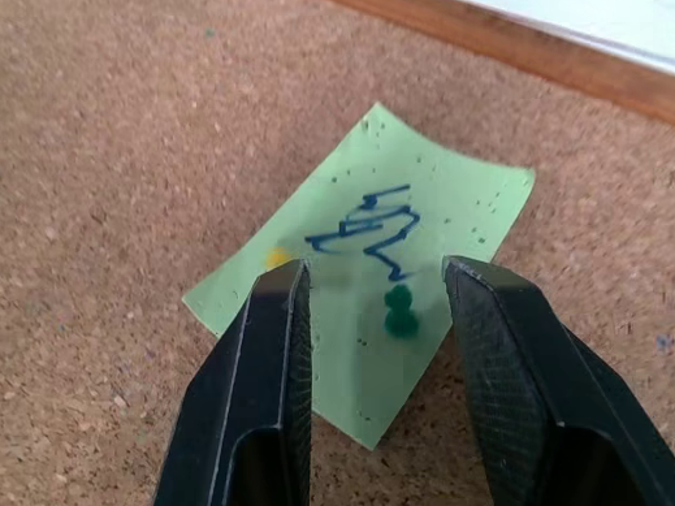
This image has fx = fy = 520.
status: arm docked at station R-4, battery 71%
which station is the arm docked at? The arm is docked at station R-4.
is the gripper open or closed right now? open
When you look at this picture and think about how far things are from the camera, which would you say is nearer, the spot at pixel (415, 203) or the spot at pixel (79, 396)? the spot at pixel (79, 396)
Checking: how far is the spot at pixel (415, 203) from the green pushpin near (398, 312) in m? 0.033 m
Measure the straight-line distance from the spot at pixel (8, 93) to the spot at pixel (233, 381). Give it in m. 0.151 m
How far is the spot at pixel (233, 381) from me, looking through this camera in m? 0.065 m
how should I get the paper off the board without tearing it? pull the pins out first
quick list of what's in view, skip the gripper sticky note, pins, cork board, wooden frame
